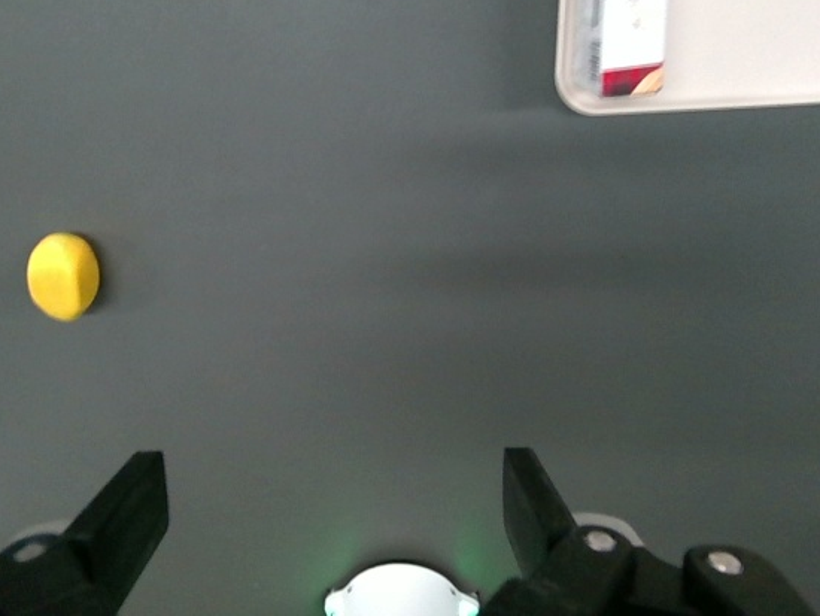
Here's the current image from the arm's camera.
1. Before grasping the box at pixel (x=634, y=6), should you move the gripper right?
Yes.
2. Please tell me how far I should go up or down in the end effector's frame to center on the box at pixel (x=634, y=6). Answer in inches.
Shift 8 in up.
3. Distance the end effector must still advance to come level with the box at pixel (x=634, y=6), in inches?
The box at pixel (x=634, y=6) is 12 in ahead.
